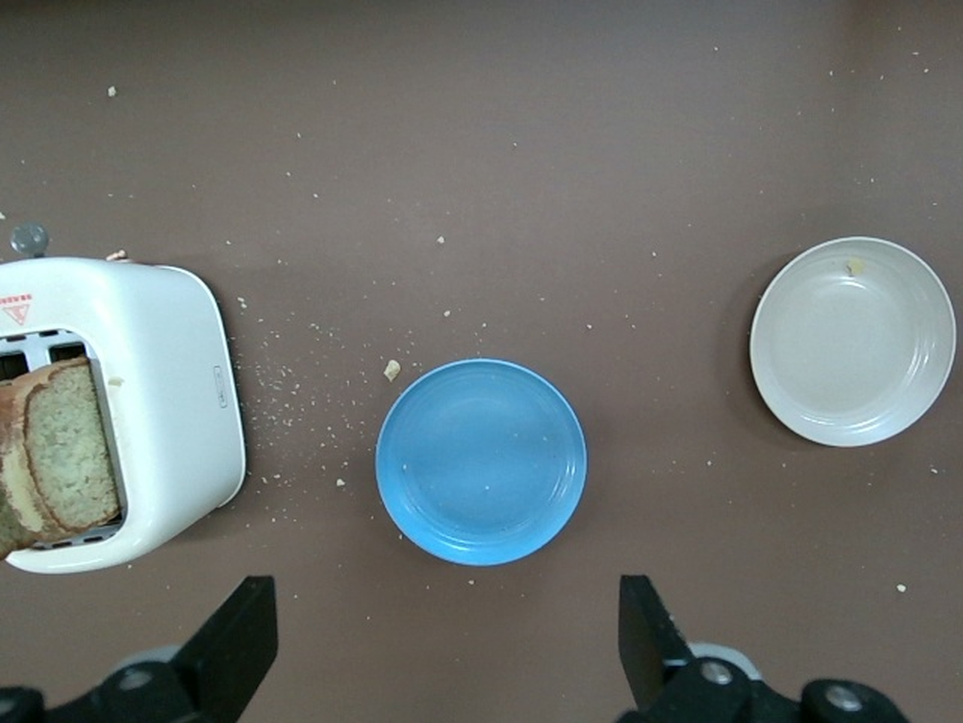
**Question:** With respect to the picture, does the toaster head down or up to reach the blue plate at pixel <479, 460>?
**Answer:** down

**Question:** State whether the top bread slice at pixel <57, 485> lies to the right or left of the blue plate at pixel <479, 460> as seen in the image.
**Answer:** left

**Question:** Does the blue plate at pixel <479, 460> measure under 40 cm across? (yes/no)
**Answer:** yes

